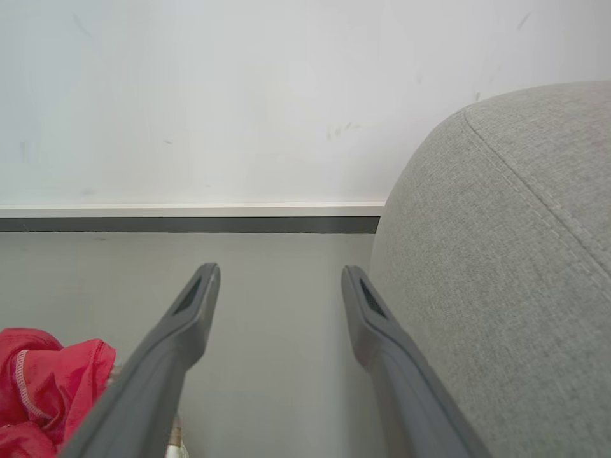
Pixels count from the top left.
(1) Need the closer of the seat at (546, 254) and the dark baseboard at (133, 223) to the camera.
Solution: seat
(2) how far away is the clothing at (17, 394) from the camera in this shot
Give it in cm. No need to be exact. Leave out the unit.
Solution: 25
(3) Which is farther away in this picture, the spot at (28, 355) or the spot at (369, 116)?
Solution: spot at (369, 116)
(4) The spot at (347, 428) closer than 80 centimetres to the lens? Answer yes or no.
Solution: yes
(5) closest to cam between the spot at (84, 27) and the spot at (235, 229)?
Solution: spot at (84, 27)
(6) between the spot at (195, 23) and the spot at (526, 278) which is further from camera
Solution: spot at (195, 23)
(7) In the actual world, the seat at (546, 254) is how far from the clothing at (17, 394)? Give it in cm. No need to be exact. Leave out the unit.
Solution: 41
